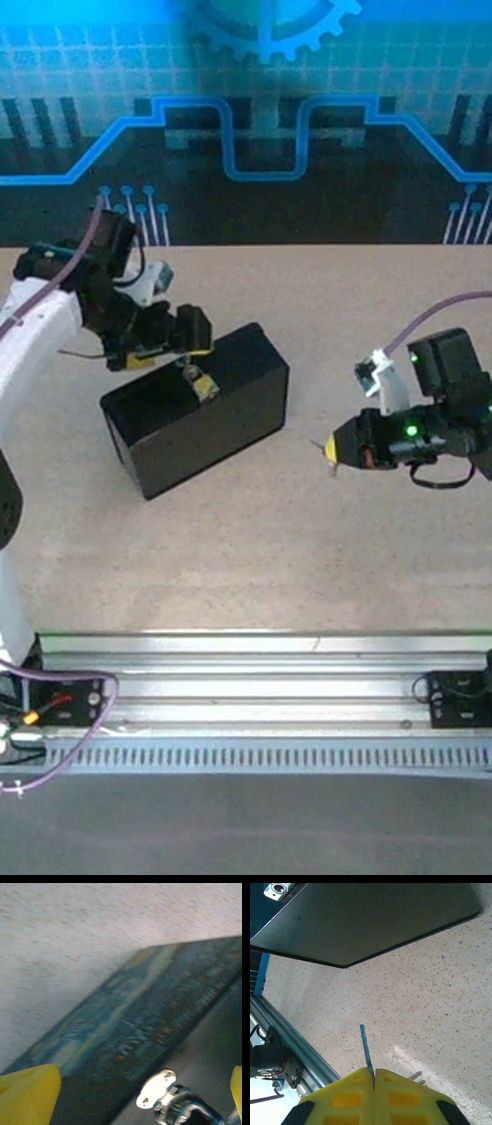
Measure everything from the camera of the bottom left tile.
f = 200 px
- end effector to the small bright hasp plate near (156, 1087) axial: 9 millimeters.
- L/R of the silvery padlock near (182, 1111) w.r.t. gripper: Right.
